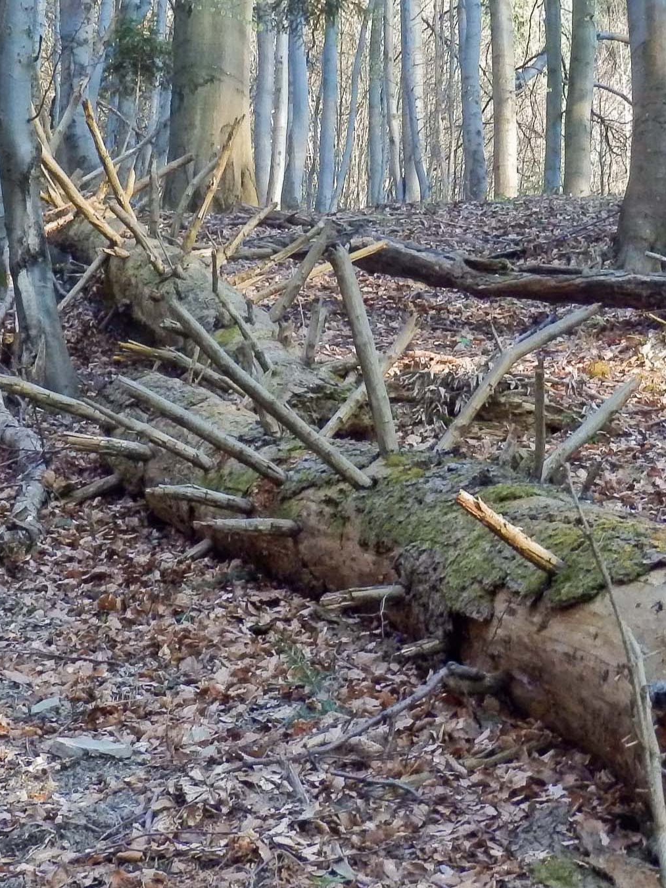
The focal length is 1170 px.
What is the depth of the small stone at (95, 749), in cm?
409.4
